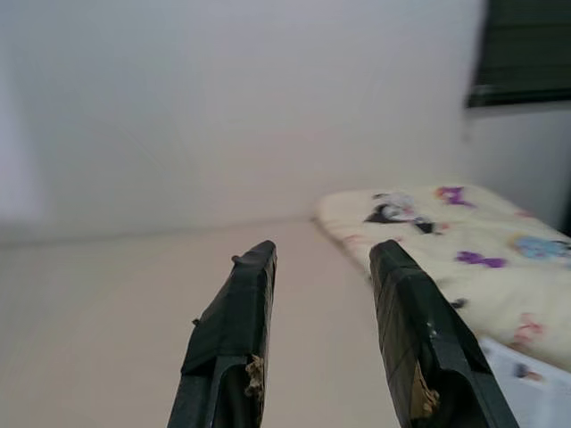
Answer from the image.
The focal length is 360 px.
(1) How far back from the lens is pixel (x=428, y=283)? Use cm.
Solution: 7.9
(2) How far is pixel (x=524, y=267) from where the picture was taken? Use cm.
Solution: 86.0
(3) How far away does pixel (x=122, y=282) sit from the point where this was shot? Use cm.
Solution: 87.9
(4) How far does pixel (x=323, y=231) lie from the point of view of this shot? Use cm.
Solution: 109.9
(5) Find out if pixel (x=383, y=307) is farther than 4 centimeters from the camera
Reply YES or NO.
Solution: YES.
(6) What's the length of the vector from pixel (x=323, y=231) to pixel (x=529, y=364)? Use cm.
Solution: 60.1
